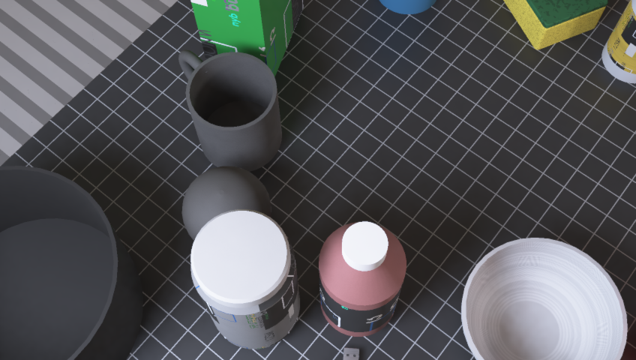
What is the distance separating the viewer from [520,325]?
618mm

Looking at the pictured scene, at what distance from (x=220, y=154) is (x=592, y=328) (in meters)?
0.33

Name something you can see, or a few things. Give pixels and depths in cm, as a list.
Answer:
- mug [233, 103]: 70.5 cm
- jar [247, 277]: 50.7 cm

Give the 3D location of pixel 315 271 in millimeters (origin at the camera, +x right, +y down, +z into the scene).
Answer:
(-2, 75, 643)

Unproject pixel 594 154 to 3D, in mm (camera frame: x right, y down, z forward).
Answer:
(241, -22, 684)

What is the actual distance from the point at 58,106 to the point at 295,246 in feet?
3.05

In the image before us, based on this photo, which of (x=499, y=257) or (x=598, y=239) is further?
(x=598, y=239)

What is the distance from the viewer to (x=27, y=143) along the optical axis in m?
0.69

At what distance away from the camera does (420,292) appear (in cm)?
63.5

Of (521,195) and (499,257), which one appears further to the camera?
(521,195)

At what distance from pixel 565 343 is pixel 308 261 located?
212 millimetres

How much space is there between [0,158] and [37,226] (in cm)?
81.4

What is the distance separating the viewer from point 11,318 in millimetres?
626

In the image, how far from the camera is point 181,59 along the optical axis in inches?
26.04

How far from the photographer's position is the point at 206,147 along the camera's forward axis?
2.161ft

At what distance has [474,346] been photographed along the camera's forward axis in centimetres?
56.6

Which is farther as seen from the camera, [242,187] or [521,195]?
[521,195]

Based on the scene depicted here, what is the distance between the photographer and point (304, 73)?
72.2 centimetres
